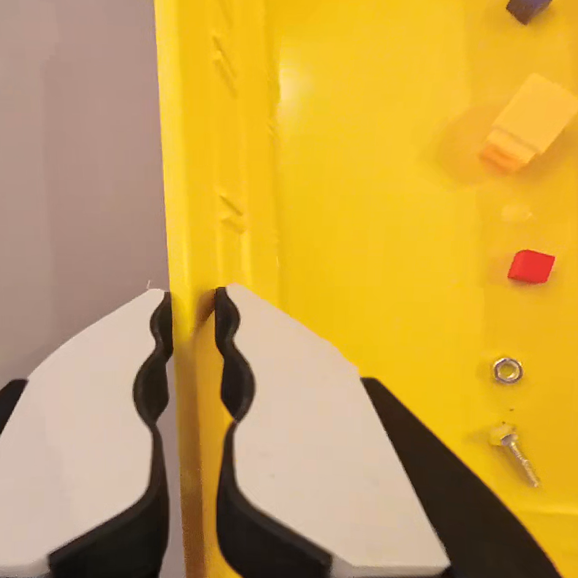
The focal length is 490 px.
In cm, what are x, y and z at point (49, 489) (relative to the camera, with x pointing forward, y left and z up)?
(6.4, 3.5, -2.9)

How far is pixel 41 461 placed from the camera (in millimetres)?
68

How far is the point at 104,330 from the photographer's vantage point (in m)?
0.10

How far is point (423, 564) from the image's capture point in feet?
0.21

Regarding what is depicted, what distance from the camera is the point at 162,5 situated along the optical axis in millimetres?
132

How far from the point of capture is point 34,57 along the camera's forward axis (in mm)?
238

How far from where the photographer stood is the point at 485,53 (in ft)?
0.74

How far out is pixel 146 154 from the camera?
0.757ft

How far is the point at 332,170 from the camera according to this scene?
0.749ft

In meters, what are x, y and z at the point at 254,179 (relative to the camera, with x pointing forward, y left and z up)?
(0.197, 0.017, 0.041)

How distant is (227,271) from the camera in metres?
0.16
